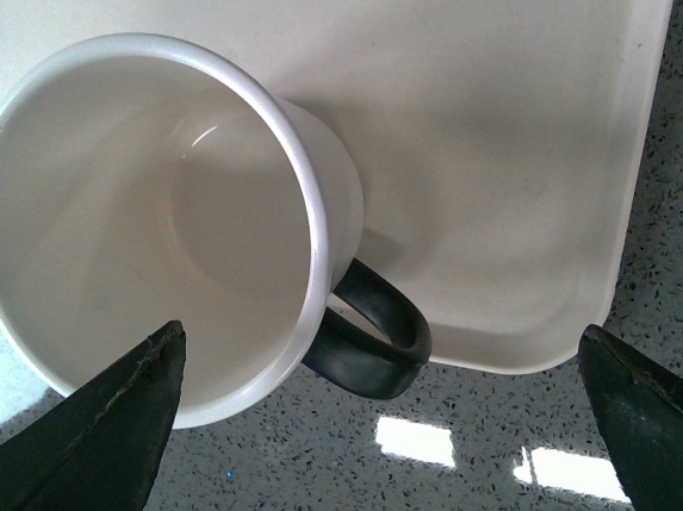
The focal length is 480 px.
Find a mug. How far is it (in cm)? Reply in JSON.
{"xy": [254, 230], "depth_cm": 19.7}
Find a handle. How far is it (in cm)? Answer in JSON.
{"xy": [368, 367], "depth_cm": 12.0}
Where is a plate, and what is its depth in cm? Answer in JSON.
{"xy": [479, 70], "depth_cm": 17.4}
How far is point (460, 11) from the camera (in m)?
0.173
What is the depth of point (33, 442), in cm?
6.4
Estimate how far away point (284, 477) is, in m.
0.211
